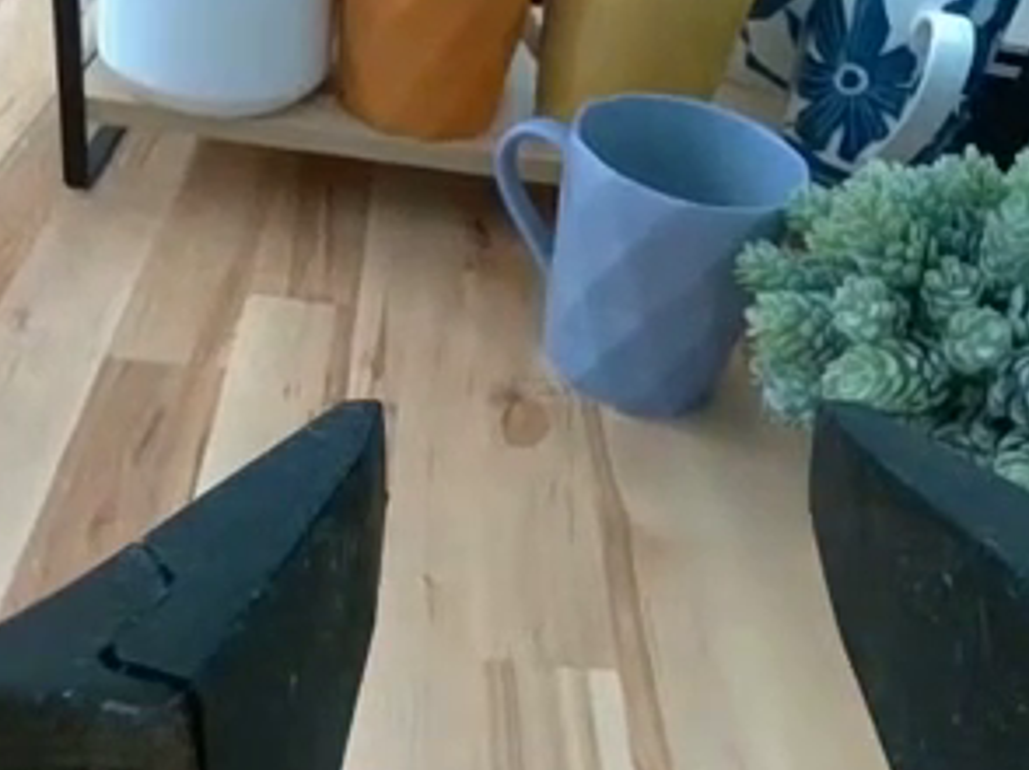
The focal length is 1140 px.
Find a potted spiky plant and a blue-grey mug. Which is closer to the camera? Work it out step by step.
Potted spiky plant: at (981, 295), depth ≈ 33.3 cm
Blue-grey mug: at (663, 302), depth ≈ 40.5 cm
Comparison: 33.3 < 40.5
Closer: potted spiky plant
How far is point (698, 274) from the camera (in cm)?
39.6
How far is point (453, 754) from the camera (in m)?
0.301
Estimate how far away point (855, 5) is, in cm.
47.7
